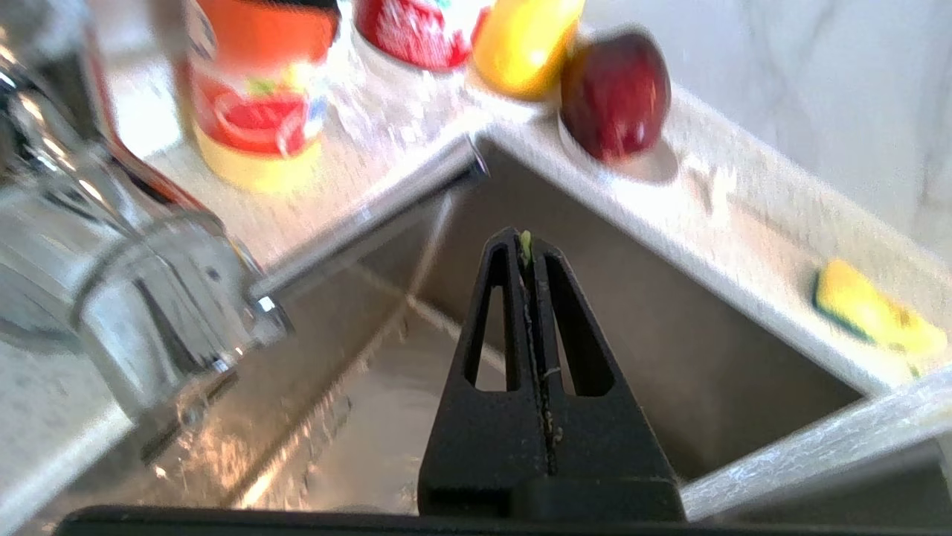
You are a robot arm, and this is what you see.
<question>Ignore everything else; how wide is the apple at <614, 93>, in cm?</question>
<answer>8.1 cm</answer>
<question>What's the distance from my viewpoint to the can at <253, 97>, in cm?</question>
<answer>20.3 cm</answer>
